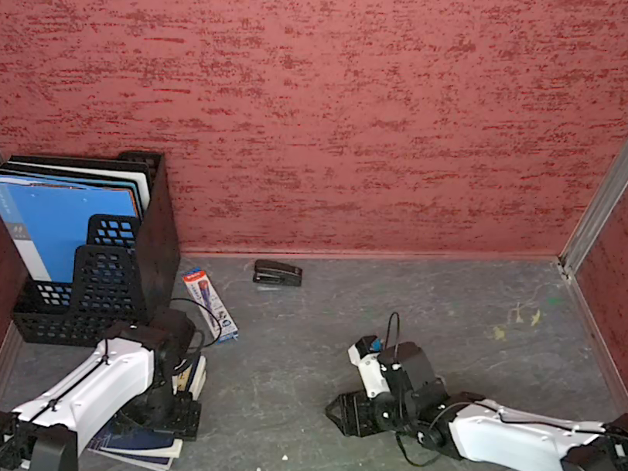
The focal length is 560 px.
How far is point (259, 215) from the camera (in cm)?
117.6
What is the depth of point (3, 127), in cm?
102.6
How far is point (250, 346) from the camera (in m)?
1.089
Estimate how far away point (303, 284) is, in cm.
119.2
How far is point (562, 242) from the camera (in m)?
1.241
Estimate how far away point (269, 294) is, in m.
1.171
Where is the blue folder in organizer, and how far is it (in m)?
(48, 221), 0.940 m
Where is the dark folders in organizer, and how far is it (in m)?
(60, 168), 0.926 m
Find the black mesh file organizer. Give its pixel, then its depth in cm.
(129, 265), 88.2 cm
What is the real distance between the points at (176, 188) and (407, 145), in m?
0.458
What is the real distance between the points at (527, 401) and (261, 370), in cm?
48.7
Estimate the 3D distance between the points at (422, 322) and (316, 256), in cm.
28.3
